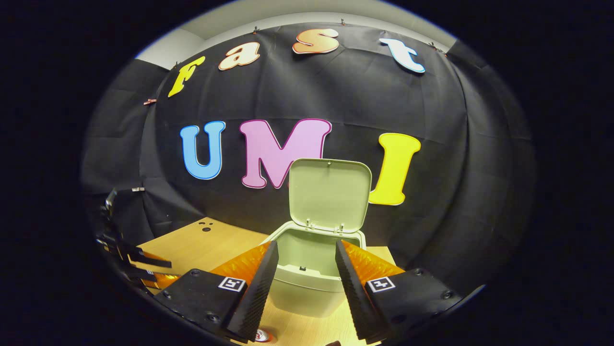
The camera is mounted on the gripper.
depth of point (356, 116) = 447mm
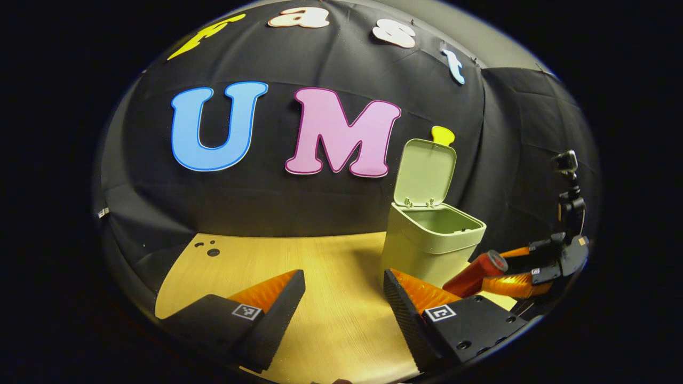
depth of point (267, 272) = 448mm
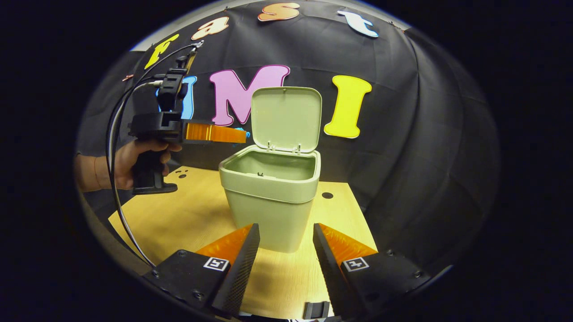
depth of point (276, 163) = 442mm
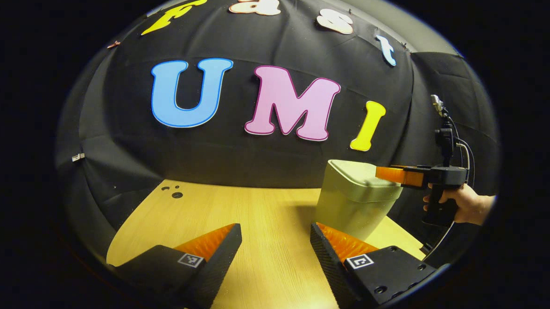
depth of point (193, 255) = 65mm
